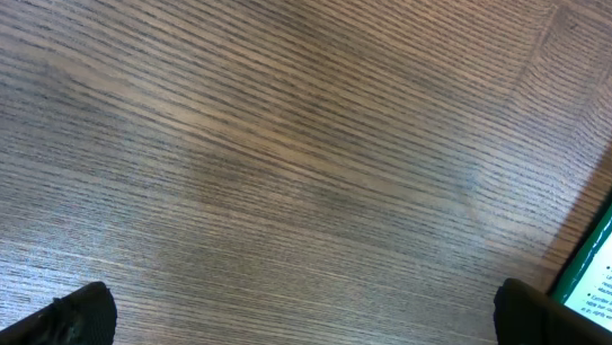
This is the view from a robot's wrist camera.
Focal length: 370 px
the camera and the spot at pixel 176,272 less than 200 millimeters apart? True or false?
true
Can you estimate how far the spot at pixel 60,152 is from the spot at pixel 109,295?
63 millimeters
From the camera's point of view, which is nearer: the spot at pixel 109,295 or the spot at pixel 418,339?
the spot at pixel 109,295
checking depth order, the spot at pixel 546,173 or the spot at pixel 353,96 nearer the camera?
the spot at pixel 353,96
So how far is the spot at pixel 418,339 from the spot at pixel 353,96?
120 millimeters
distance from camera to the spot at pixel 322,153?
144 millimeters
